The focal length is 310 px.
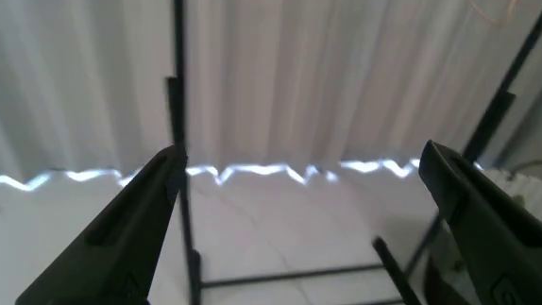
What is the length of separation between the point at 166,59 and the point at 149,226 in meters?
1.159

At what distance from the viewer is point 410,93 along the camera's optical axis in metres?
1.517

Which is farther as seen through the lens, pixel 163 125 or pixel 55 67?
pixel 163 125

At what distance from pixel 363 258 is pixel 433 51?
99.4 centimetres

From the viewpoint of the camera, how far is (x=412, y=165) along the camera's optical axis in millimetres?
1758

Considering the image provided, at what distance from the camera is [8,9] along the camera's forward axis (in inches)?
39.77

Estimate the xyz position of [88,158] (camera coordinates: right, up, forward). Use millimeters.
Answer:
(-815, -26, 1375)

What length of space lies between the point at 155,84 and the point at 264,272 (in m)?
0.855

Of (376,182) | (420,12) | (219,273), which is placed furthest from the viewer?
(376,182)

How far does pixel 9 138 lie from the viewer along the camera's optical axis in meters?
1.209

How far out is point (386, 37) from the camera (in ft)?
4.290

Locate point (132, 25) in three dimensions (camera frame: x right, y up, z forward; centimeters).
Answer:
(-49.4, 45.6, 110.8)

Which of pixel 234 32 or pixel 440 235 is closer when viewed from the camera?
pixel 440 235

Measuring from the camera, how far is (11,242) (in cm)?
107.8

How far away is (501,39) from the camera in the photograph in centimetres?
144.5

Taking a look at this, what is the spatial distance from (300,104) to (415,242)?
790mm

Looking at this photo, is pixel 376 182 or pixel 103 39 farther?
pixel 376 182

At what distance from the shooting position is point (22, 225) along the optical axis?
114.0cm

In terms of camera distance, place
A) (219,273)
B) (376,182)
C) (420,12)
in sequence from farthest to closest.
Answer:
(376,182)
(420,12)
(219,273)

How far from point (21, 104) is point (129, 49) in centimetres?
47.8

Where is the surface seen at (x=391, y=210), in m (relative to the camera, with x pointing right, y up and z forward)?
(0.581, -0.279, 1.444)

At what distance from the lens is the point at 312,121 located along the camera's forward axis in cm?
142.7

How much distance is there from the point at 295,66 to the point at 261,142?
1.315ft
